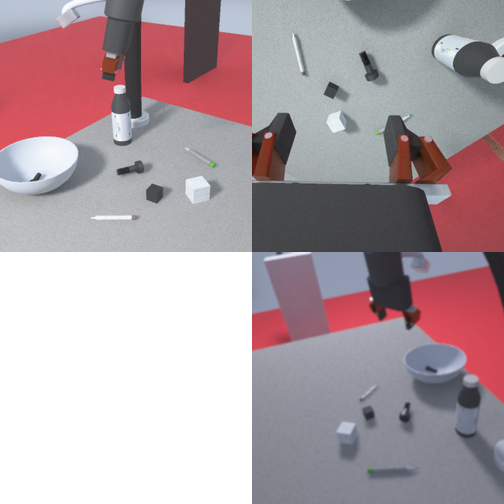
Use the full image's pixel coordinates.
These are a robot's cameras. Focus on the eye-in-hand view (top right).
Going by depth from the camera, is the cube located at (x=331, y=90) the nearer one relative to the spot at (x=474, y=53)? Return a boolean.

false

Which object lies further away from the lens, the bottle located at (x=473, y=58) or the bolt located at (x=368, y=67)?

the bolt

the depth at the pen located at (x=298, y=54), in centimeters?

about 30.4 centimeters

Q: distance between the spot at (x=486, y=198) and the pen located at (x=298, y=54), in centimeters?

about 282.3 centimeters

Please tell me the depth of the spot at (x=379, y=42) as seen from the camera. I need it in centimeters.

about 31.8 centimeters

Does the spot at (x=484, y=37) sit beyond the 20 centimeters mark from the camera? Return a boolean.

true

